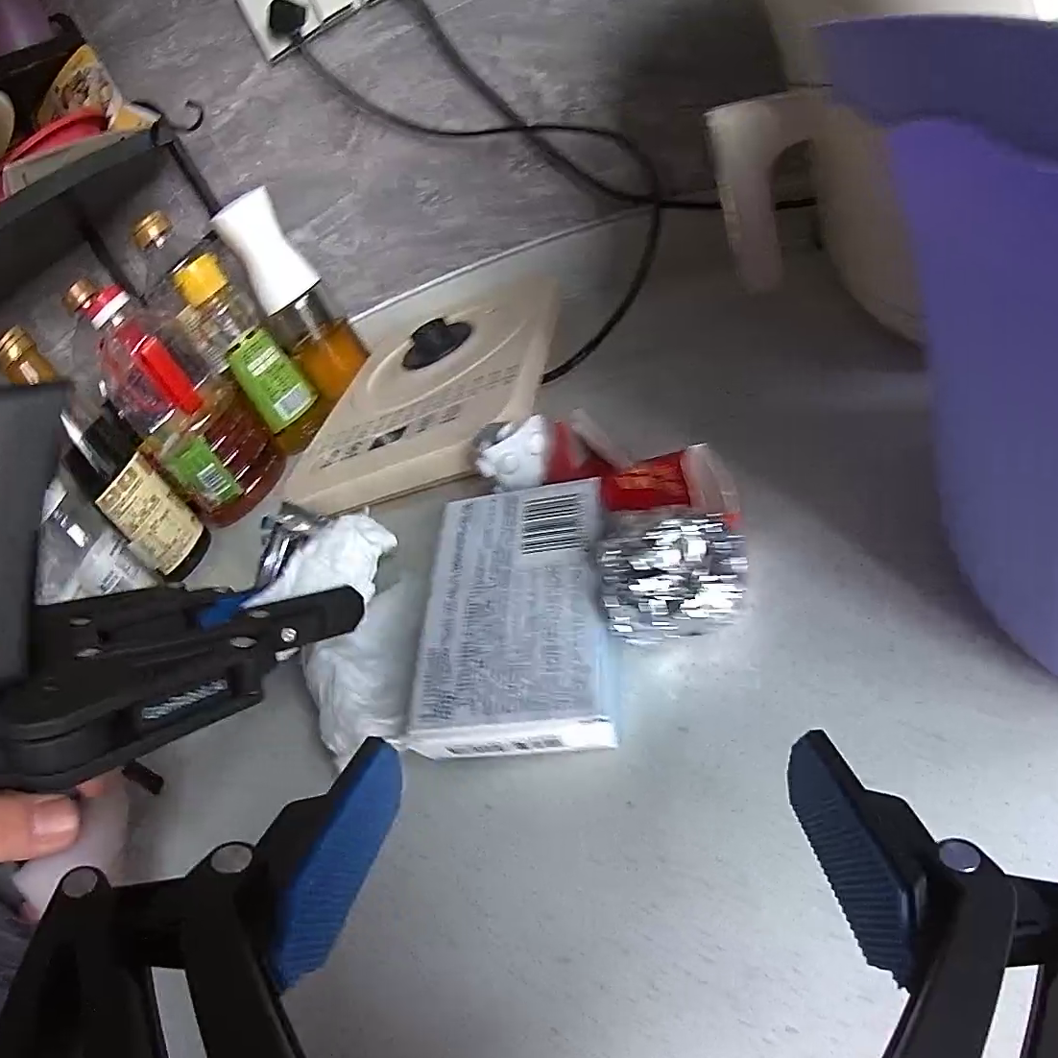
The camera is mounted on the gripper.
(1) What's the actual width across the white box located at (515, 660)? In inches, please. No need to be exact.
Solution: 2
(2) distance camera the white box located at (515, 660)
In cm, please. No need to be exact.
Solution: 18
